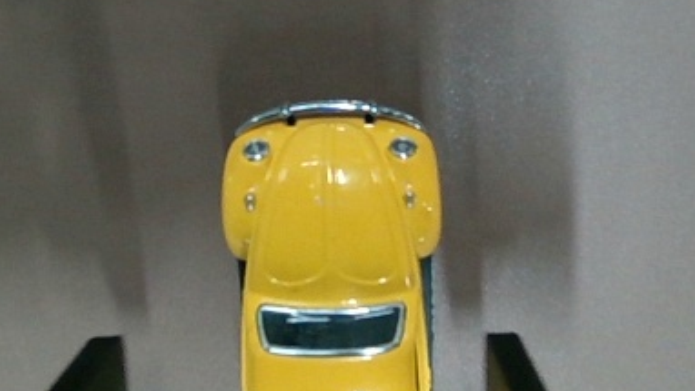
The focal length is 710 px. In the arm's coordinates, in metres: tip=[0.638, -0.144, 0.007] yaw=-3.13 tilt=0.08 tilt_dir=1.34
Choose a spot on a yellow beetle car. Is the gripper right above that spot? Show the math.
Yellow beetle car: pixel (335, 331)
Spot straight below the gripper: (307, 351)
Error right in the image: about 0.008 m
Error up in the image: about 0.026 m
Image right, in the arm's axes = (cos(yaw), sin(yaw)) = (cos(-3.13), sin(-3.13)) = (-1.000, -0.012)
Image up, in the arm's axes = (-sin(yaw), cos(yaw)) = (0.012, -1.000)
Move = error right * image right + error up * image up = 0.008 * (-1.000, -0.012) + 0.026 * (0.012, -1.000) = (-0.008, -0.026) m
Target = tip + move = (0.638, -0.144) + (-0.008, -0.026) = (0.630, -0.170) m
Length of the move = sqrt((-0.008)^2 + (-0.026)^2) = 0.027 m
Lined up (within 0.02 m)? 0.027 >= 0.02, so no
